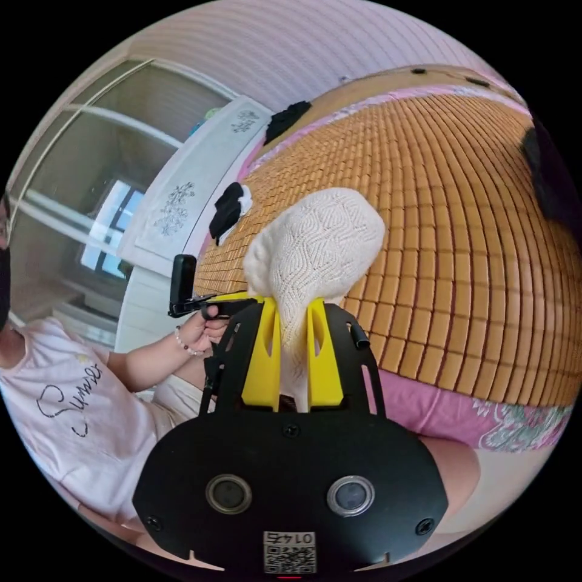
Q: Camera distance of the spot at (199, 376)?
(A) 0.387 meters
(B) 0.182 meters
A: A
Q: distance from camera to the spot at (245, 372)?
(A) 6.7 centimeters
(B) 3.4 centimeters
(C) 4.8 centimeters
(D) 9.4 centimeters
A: A
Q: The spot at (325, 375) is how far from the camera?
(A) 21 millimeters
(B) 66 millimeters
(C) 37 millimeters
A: B
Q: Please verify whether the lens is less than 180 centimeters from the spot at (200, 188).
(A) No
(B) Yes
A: B
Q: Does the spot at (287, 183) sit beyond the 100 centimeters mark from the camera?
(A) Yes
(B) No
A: B
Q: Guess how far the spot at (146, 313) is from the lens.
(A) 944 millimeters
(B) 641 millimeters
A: A
